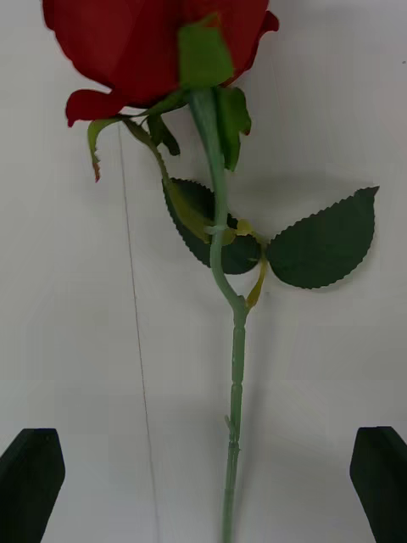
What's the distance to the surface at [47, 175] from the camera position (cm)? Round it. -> 18
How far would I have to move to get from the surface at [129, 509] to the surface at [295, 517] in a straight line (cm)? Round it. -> 11
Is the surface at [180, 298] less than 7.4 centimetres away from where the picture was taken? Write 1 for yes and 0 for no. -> 0
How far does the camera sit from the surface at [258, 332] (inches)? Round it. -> 6
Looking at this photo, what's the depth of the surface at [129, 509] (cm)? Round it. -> 22
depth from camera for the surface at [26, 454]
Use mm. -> 88
